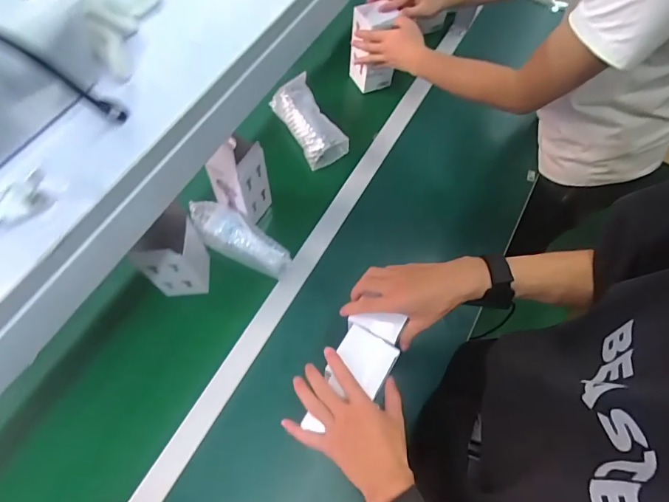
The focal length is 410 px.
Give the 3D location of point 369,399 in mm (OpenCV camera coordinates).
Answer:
(42, 176, 489)

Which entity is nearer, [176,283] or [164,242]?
[164,242]

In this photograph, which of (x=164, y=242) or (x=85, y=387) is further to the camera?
(x=85, y=387)

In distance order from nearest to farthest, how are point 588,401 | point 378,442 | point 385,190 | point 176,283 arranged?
point 588,401 < point 378,442 < point 176,283 < point 385,190

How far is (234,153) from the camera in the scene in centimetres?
57.8

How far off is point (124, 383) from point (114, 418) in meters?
0.058

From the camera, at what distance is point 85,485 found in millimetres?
663

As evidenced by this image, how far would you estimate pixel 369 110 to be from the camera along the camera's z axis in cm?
102.5

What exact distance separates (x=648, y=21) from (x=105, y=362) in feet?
2.994

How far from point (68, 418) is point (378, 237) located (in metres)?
0.626

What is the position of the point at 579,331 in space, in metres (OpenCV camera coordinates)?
(0.213, 0.070, 0.358)

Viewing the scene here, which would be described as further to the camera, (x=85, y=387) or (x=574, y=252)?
(x=85, y=387)

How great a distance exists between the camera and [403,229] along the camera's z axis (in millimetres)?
873

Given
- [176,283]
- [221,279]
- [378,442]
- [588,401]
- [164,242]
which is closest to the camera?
[588,401]

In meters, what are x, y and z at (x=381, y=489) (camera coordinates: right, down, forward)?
(0.047, 0.240, 0.415)

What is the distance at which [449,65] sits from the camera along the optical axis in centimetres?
69.1

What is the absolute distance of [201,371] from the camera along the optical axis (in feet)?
2.603

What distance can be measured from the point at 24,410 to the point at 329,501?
500mm

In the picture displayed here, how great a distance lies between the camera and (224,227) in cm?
70.5

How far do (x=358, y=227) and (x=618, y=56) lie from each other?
474 millimetres

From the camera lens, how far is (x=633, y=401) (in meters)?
0.252

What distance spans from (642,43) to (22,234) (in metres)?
0.667

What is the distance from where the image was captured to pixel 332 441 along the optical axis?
468 mm
